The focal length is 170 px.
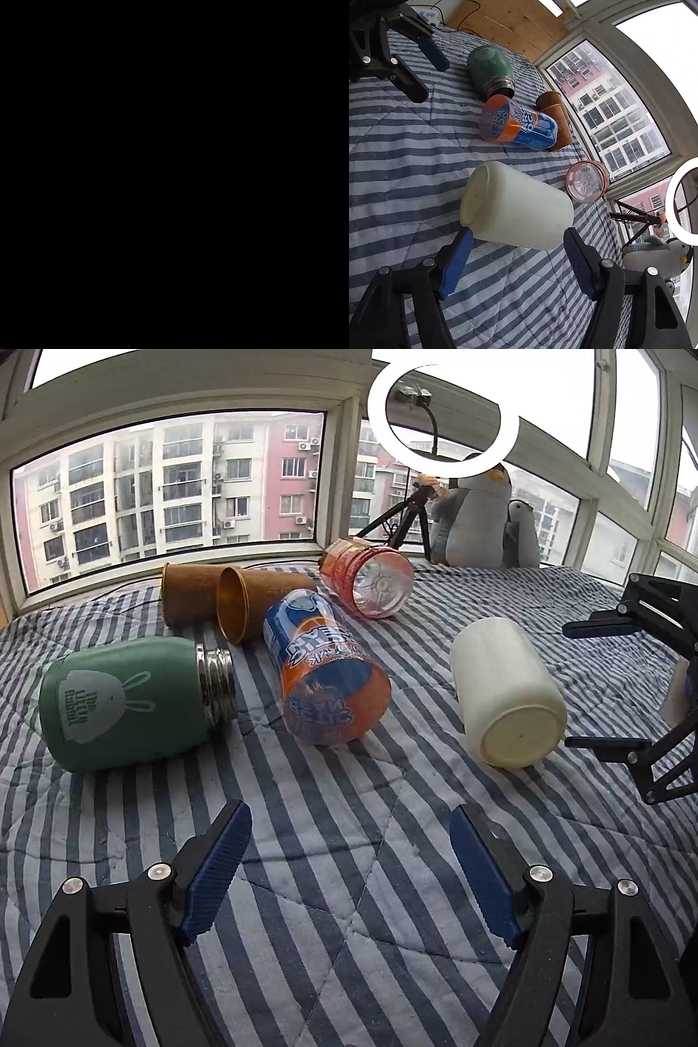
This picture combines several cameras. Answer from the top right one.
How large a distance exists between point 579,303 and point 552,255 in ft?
0.381

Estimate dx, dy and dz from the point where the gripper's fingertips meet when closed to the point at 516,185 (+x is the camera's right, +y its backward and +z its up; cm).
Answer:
(-0.2, -0.4, 3.7)

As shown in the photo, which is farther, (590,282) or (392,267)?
(392,267)

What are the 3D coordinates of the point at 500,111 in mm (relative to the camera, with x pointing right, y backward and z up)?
(-28, -200, 81)

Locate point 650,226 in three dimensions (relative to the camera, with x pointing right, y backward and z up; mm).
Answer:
(444, -427, -167)

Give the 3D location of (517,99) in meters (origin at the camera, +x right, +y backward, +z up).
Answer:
(-0.012, -0.361, 0.176)

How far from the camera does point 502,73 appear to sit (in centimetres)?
23.4

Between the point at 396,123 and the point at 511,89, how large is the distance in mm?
184

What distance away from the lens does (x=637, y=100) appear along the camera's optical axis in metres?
0.494

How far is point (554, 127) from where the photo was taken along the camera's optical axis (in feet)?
0.874

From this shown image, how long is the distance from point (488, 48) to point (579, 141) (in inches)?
18.37

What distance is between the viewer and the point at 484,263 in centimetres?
14.6

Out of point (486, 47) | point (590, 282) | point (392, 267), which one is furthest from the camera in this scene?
point (486, 47)

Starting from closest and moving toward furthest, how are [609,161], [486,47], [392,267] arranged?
[392,267], [486,47], [609,161]

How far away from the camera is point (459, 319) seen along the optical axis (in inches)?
3.86

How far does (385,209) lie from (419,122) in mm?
109

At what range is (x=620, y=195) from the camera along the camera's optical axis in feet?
1.770

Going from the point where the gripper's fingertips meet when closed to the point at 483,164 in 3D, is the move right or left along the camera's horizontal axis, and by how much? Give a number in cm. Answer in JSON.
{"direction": "left", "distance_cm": 3.0}

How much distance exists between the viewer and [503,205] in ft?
0.387

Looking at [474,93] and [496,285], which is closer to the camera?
[496,285]

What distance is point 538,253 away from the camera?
0.204 metres

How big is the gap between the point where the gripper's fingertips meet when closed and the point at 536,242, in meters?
0.031

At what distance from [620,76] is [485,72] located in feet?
1.980

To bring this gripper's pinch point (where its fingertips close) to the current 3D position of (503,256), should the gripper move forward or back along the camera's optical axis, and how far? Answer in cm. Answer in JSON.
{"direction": "forward", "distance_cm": 3.9}

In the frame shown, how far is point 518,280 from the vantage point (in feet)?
0.532

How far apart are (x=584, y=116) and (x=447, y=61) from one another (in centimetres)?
63.4

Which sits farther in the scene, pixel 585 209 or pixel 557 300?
pixel 585 209
